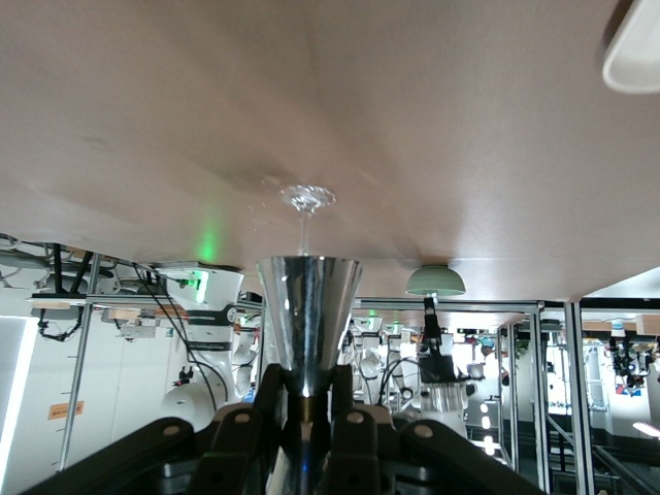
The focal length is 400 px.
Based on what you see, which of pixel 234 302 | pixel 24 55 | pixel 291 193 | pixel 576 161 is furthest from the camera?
pixel 234 302

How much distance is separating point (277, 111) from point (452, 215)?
30.5 centimetres

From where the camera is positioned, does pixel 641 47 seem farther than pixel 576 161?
No

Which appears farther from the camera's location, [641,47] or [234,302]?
[234,302]

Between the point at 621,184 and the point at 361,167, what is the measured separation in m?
0.263

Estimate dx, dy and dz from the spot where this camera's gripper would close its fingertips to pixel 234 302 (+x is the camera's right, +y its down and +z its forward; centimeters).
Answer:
(-24.5, 6.9, 87.0)

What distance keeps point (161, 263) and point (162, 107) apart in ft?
2.561

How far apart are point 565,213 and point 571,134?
22.1 centimetres

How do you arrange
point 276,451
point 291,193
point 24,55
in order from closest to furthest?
1. point 276,451
2. point 24,55
3. point 291,193

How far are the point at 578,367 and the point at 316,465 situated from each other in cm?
156.2

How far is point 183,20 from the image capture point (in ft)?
0.695

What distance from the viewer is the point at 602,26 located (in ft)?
0.671

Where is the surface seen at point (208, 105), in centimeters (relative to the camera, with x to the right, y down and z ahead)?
(-9.2, -10.8, 29.3)

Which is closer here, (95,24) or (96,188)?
(95,24)

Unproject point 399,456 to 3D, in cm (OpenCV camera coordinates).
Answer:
(1.8, 5.6, 10.8)

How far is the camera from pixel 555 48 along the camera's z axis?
0.222 m

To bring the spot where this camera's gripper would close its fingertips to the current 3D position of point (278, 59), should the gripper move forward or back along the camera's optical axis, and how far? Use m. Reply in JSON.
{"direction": "forward", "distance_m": 0.076}

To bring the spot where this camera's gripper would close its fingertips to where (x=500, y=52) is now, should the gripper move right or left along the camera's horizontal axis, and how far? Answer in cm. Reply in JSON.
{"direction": "right", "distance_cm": 10.5}

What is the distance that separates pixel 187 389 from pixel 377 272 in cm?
52.9

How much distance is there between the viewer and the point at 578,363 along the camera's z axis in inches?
54.82

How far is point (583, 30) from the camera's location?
0.207 m

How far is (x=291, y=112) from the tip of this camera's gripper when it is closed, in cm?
21.4

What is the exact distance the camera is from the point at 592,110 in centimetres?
27.8

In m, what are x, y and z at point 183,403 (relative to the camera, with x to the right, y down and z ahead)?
(-0.333, 0.337, 0.881)

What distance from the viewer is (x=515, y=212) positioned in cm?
50.3

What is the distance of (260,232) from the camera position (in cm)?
65.3

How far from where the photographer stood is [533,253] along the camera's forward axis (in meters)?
0.723
